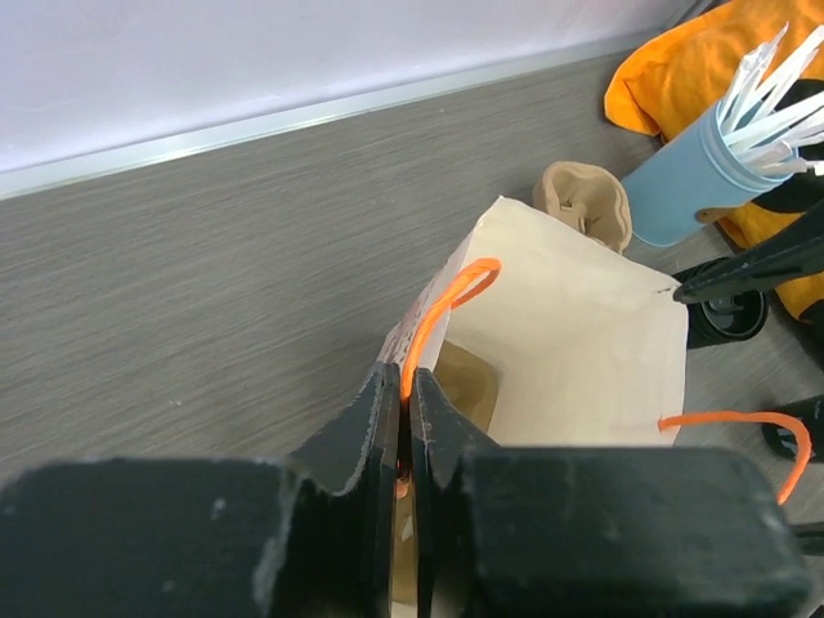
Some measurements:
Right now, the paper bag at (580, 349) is 19.3 centimeters from the gripper tips.
